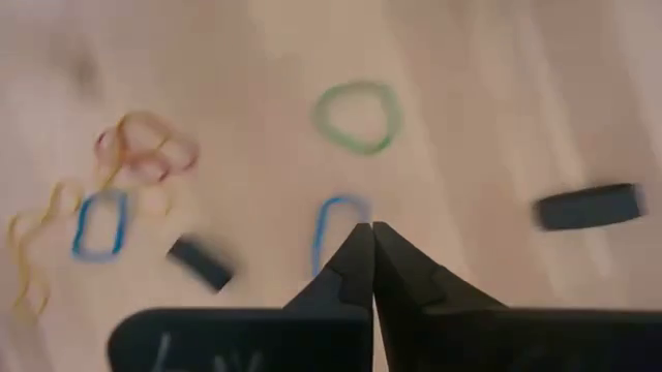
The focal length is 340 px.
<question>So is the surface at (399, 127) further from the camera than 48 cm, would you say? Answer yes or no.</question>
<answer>No</answer>
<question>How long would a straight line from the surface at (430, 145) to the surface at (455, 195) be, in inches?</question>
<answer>Roughly 1.6 in.</answer>
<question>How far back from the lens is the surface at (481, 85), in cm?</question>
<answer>23.9 cm or so.</answer>
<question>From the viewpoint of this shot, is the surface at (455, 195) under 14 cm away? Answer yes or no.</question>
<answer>No</answer>
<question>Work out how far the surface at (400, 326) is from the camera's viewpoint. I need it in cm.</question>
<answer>I'd say 6.9 cm.</answer>
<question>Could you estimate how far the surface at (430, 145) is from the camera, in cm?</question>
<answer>It's roughly 24.7 cm from the lens.</answer>
